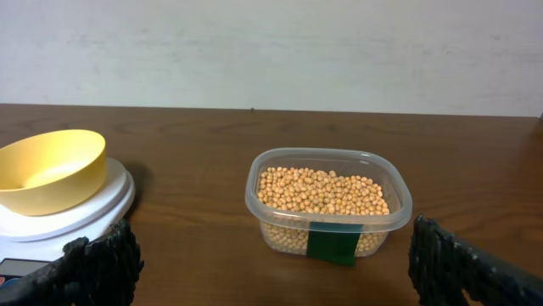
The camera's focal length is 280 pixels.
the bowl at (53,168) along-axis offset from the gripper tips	8.8 in
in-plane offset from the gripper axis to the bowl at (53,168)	Left 10.5 in; down 3.4 in
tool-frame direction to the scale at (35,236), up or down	Down
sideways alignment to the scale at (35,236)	Left 9.2 in
